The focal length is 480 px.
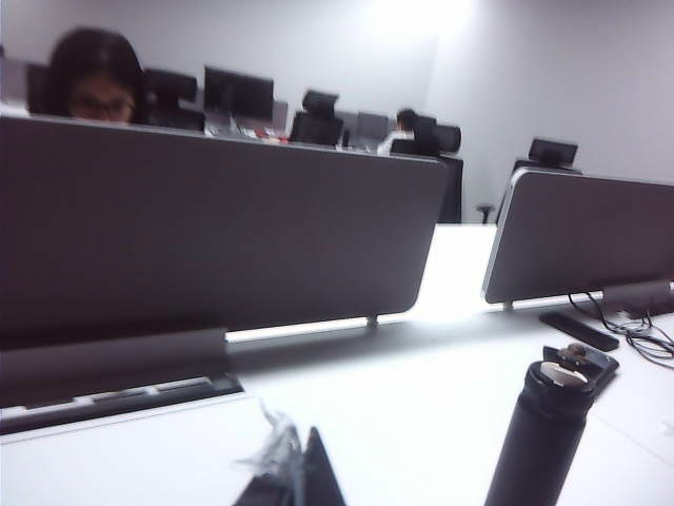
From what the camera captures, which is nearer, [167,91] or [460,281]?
[460,281]

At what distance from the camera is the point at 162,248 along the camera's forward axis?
0.682 metres

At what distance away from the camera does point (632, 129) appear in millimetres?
2791

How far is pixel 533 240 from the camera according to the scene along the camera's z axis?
1.090m

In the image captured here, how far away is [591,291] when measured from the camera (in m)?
1.280

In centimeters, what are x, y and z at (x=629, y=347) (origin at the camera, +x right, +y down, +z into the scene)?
(62.2, 20.5, 105.6)

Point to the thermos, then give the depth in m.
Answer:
(539, 438), 0.455 m

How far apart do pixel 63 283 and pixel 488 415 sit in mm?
628

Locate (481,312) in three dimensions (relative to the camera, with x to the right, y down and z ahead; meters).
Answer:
(0.317, 0.136, 1.116)

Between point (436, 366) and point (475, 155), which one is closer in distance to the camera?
point (436, 366)

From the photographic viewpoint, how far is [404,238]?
2.966ft

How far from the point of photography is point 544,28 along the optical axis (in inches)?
131.09

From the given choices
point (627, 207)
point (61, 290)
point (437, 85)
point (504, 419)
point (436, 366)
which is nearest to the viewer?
point (61, 290)

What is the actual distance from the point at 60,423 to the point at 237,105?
3026mm

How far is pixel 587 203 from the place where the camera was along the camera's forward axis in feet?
3.728

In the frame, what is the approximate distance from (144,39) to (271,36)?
0.922 m

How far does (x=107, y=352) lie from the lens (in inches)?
25.93

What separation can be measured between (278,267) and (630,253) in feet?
3.360
